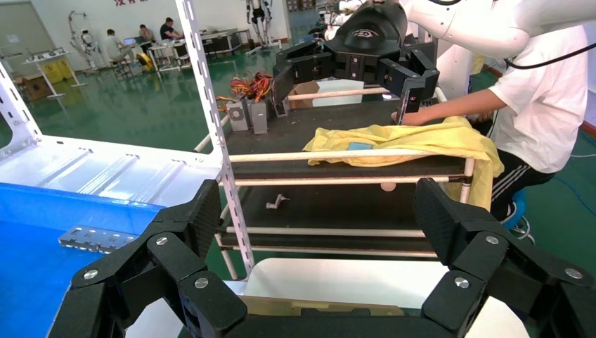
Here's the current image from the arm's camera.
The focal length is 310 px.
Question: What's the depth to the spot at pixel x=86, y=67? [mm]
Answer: 5844 millimetres

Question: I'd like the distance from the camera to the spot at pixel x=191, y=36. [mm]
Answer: 516 millimetres

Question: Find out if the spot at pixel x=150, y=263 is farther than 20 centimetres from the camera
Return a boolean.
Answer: false

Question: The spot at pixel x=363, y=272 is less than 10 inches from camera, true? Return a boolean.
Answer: false

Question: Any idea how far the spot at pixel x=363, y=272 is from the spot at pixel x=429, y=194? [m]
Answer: 0.659 metres

